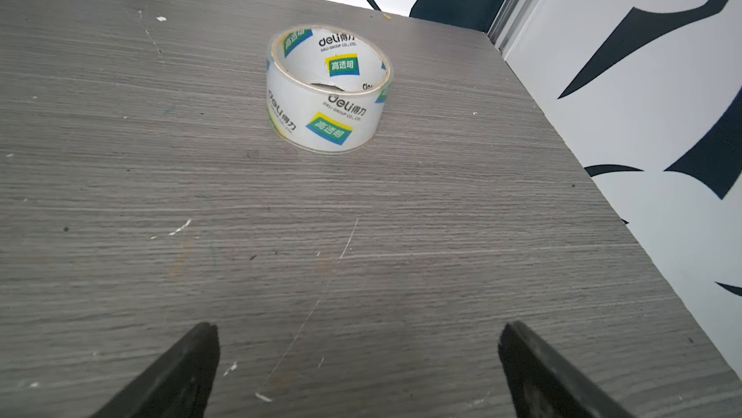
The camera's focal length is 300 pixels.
Operator: Sideways adjustment for the tape roll?
Robot: 1.0 inches left
Operator: If the hand keeps moving straight where it points, how far until the fingertips are level with the tape roll?
Robot: 8.2 inches
